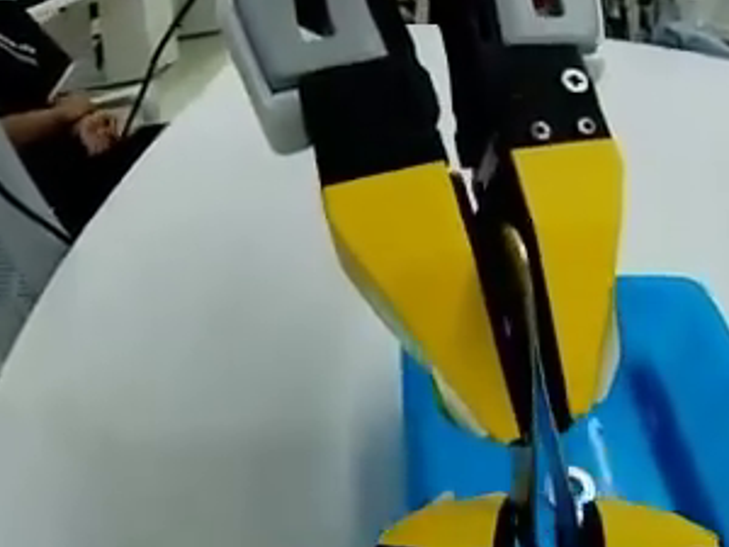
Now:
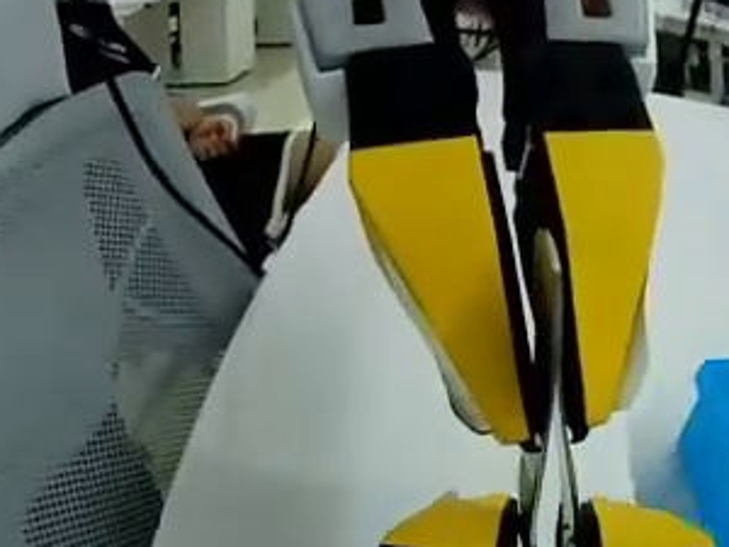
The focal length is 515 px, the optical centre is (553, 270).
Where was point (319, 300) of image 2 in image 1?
[110, 260]
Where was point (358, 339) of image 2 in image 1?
[130, 293]
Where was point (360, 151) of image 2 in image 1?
moved
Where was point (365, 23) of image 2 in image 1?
moved
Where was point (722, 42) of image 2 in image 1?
out of view
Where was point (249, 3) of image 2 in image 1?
out of view
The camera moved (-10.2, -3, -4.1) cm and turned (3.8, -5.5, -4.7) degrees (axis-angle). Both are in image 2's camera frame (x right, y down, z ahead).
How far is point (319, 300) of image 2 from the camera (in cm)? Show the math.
In image 1: (110, 260)
Lens distortion: too large to triangulate
Estimated depth: about 29.3 cm
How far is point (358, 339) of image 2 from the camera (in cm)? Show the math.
In image 1: (130, 293)
Lens distortion: too large to triangulate
Estimated depth: about 27.4 cm
